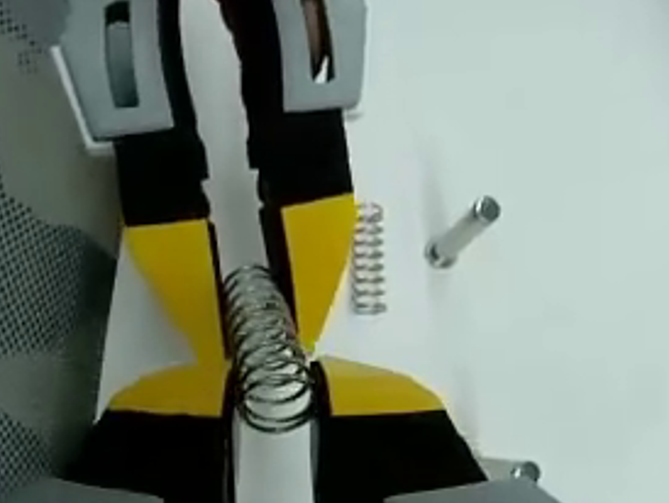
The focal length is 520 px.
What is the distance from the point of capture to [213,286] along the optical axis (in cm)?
12.7

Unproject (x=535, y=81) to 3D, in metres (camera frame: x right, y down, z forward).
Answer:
(0.138, -0.106, 0.314)

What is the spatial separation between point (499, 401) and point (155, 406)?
194 millimetres

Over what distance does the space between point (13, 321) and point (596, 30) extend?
1.417 ft

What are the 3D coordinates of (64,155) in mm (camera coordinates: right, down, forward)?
(-131, -43, 225)

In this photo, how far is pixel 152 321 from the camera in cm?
22.8

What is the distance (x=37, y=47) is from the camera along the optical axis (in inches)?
7.68

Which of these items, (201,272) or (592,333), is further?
(592,333)

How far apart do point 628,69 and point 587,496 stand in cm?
29.9

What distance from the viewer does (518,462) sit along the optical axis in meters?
0.18

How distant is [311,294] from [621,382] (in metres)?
0.22

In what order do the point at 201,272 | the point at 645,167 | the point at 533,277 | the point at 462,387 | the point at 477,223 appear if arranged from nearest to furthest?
the point at 201,272 → the point at 477,223 → the point at 462,387 → the point at 533,277 → the point at 645,167

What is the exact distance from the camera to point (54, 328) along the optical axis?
22.1cm

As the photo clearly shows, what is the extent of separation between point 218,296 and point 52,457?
16.4 centimetres

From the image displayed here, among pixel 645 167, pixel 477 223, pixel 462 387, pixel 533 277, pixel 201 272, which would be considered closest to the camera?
pixel 201 272

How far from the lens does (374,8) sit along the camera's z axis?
313 mm

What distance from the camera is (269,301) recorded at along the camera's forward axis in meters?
0.13

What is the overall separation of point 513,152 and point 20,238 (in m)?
0.27

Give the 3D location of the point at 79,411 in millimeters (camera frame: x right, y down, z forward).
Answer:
(-125, 89, 235)

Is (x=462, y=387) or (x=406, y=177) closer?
(x=462, y=387)

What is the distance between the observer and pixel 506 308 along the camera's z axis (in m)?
0.26

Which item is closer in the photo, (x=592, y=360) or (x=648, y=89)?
(x=592, y=360)

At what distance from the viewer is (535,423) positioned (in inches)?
9.45
